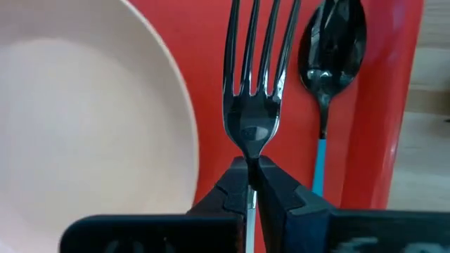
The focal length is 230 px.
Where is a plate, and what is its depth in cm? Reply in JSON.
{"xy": [99, 143], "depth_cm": 19.6}
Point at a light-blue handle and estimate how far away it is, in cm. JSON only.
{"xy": [319, 171], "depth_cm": 17.2}
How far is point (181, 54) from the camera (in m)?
0.180
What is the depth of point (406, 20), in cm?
13.9
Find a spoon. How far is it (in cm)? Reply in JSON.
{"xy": [333, 39], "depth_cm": 14.5}
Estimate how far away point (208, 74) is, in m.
0.179
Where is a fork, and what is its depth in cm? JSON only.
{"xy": [250, 109], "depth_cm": 10.4}
